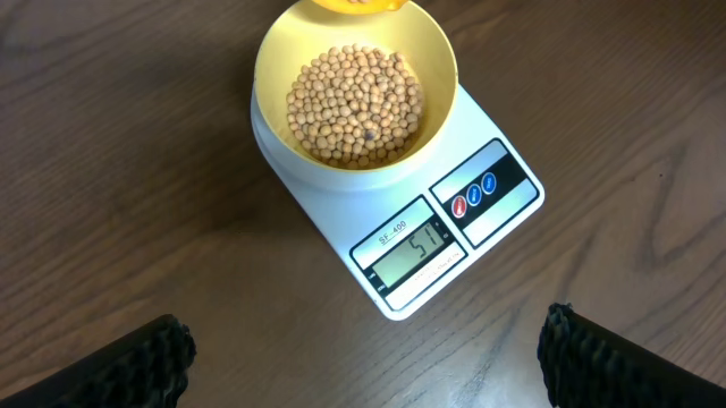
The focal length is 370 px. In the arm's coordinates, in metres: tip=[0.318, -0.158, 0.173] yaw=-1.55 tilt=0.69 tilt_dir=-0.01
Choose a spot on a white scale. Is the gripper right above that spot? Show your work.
White scale: pixel (410, 230)
Going straight down, the gripper lands at: (357, 308)
Error right in the image ≈ 0.037 m
Error up in the image ≈ 0.054 m
Image right, in the arm's axes = (cos(yaw), sin(yaw)) = (cos(-1.55), sin(-1.55)) = (0.021, -1.000)
Image up, in the arm's axes = (-sin(yaw), cos(yaw)) = (1.000, 0.021)
Move = error right × image right + error up × image up = 0.037 × (0.021, -1.000) + 0.054 × (1.000, 0.021) = (0.055, -0.036) m
Goal = tip + move = (0.318, -0.158) + (0.055, -0.036) = (0.373, -0.194) m
Length of the move = √(0.055² + (-0.036)²) = 0.066 m
Lined up (within 0.02 m)? 0.066 ≥ 0.02, so no
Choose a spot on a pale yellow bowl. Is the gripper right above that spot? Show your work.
Pale yellow bowl: pixel (311, 28)
Going straight down, the gripper lands at: (357, 308)
Error right in the image ≈ -0.033 m
Error up in the image ≈ 0.177 m
Image right, in the arm's axes = (cos(yaw), sin(yaw)) = (cos(-1.55), sin(-1.55)) = (0.021, -1.000)
Image up, in the arm's axes = (-sin(yaw), cos(yaw)) = (1.000, 0.021)
Move = error right × image right + error up × image up = -0.033 × (0.021, -1.000) + 0.177 × (1.000, 0.021) = (0.176, 0.037) m
Goal = tip + move = (0.318, -0.158) + (0.176, 0.037) = (0.494, -0.121) m
Length of the move = √(0.176² + 0.037²) = 0.180 m
Lined up (within 0.02 m)? 0.180 ≥ 0.02, so no
